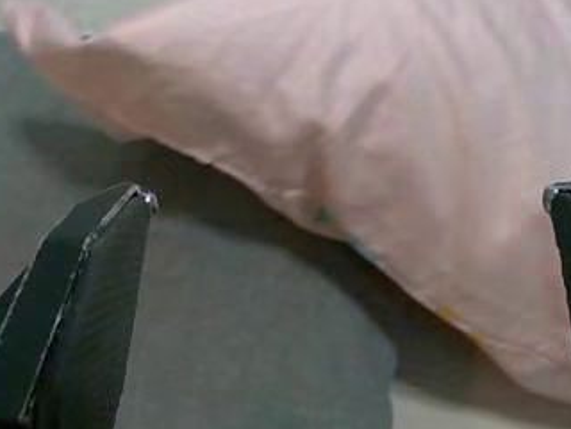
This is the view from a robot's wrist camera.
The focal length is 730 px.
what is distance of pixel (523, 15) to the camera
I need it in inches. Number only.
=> 11.4
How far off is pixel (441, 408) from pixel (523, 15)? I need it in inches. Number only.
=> 8.8
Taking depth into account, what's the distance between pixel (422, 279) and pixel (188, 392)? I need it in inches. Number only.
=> 4.3
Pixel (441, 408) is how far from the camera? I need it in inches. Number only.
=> 16.2
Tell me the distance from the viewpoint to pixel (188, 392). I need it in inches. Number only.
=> 12.7
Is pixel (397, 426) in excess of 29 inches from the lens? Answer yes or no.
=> no
